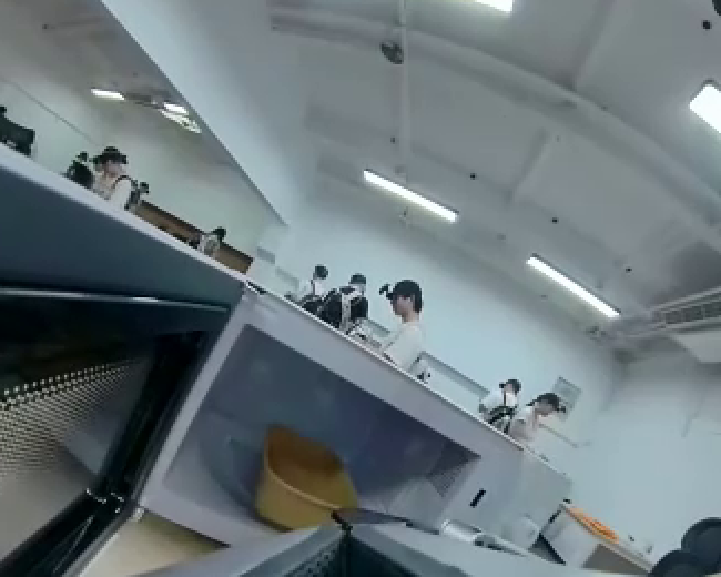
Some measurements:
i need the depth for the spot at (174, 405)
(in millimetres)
~207 millimetres

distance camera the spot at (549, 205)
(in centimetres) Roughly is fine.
~346 centimetres

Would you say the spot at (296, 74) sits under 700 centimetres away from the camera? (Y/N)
Y

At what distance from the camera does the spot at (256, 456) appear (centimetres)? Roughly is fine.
~38 centimetres

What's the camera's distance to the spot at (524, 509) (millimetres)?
~303 millimetres

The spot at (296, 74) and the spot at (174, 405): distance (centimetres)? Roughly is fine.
~424 centimetres

